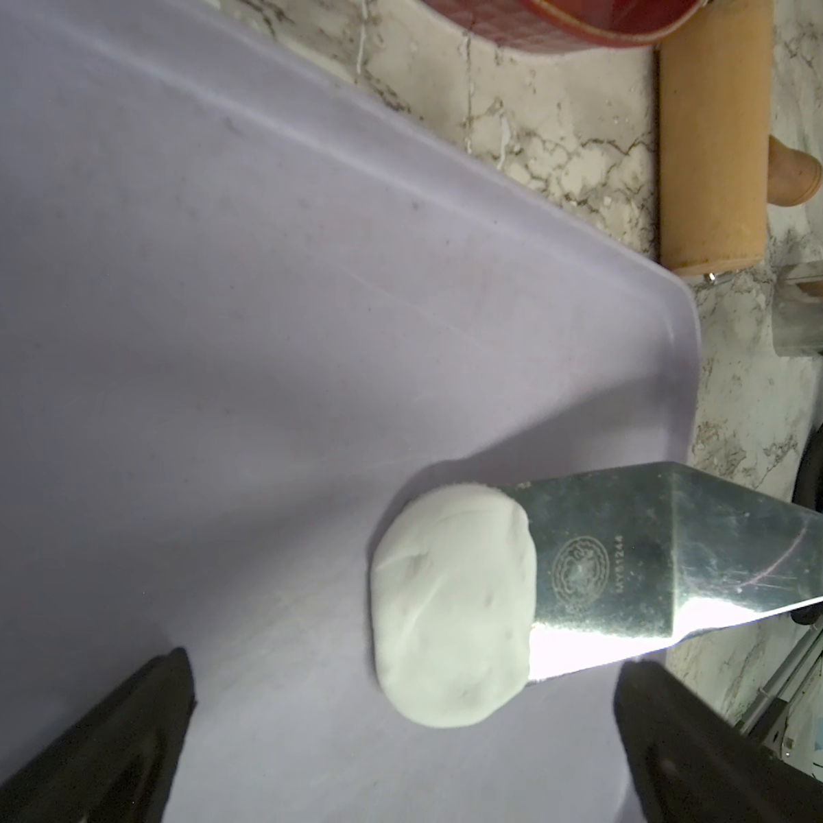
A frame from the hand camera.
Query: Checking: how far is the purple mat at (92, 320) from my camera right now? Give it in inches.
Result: 3.3 inches
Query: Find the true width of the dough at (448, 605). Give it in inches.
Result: 1.8 inches
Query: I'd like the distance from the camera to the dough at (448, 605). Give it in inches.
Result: 5.0 inches
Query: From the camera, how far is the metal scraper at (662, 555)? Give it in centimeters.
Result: 13.9 centimeters
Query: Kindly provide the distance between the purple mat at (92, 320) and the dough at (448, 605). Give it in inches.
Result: 4.1 inches
